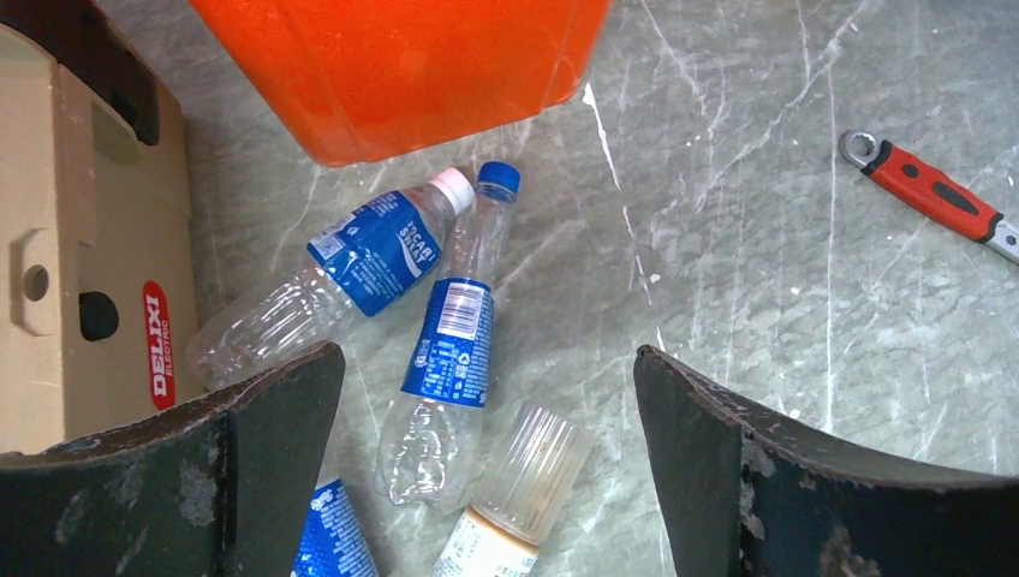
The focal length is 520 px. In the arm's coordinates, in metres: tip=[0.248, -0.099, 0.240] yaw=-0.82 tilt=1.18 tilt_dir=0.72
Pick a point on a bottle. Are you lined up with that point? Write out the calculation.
Bottle: pixel (369, 257)
Where the gripper would land if lowered vertically: (475, 402)
Gap right in the picture: about -0.070 m
Gap up in the picture: about 0.087 m
Picture right, in the arm's axes = (cos(yaw), sin(yaw)) = (cos(-0.82), sin(-0.82)) = (0.682, -0.731)
Picture up, in the arm's axes = (-sin(yaw), cos(yaw)) = (0.731, 0.682)
Move = gap right * picture right + gap up * picture up = -0.070 * (0.682, -0.731) + 0.087 * (0.731, 0.682) = (0.016, 0.111) m
Target = tip + move = (0.248, -0.099) + (0.016, 0.111) = (0.264, 0.012) m
Length of the move = sqrt(0.016^2 + 0.111^2) = 0.112 m
Lined up (within 0.02 m)? 0.112 >= 0.02, so no
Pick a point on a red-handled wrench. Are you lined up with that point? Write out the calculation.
Red-handled wrench: pixel (911, 179)
Where the gripper would land if lowered vertically: (475, 402)
Gap right in the picture: about 0.349 m
Gap up in the picture: about 0.185 m
Picture right, in the arm's axes = (cos(yaw), sin(yaw)) = (cos(-0.82), sin(-0.82)) = (0.682, -0.731)
Picture up, in the arm's axes = (-sin(yaw), cos(yaw)) = (0.731, 0.682)
Move = gap right * picture right + gap up * picture up = 0.349 * (0.682, -0.731) + 0.185 * (0.731, 0.682) = (0.373, -0.129) m
Target = tip + move = (0.248, -0.099) + (0.373, -0.129) = (0.621, -0.228) m
Length of the move = sqrt(0.373^2 + (-0.129)^2) = 0.395 m
Lined up (within 0.02 m)? 0.395 >= 0.02, so no
